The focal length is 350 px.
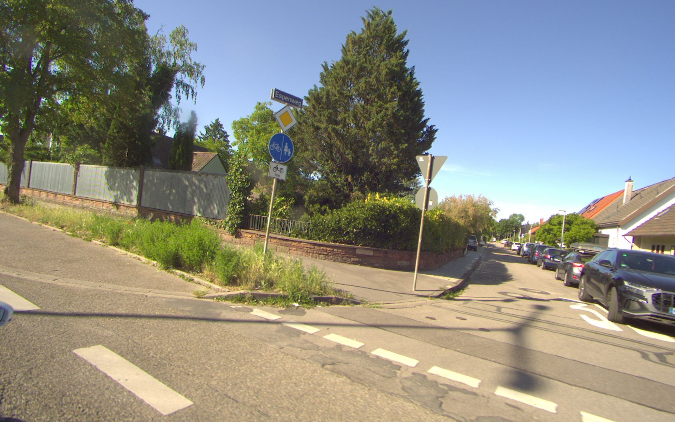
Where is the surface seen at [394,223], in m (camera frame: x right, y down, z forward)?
(1.76, 0.08, 10.88)

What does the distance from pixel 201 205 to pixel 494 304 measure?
398 inches

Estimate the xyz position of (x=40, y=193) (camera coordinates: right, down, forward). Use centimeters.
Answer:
(-1732, -148, 2015)

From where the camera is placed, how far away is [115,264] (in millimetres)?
6960

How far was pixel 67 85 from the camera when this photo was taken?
12968 mm

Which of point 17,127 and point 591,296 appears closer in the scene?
point 591,296

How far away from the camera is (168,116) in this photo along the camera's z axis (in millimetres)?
27458

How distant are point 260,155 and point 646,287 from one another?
3151 centimetres

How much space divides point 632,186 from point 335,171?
35.3 m

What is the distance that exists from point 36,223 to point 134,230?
5043 millimetres

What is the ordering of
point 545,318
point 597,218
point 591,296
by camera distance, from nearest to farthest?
1. point 545,318
2. point 591,296
3. point 597,218

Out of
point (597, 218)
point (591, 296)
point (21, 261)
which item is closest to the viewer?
point (21, 261)

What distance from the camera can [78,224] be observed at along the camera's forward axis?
9644mm

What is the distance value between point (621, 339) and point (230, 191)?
34.9 feet

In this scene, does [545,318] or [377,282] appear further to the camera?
[377,282]

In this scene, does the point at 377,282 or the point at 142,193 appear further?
the point at 142,193

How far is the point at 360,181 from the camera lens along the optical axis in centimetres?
2612

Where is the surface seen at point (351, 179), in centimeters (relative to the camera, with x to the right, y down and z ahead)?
(94, -292, 2554)

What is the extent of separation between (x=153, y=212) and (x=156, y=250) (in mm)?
8624

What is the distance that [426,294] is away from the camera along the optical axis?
8597mm

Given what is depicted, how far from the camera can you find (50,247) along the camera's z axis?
7619 millimetres

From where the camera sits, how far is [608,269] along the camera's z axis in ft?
28.5

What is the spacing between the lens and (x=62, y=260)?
22.2ft
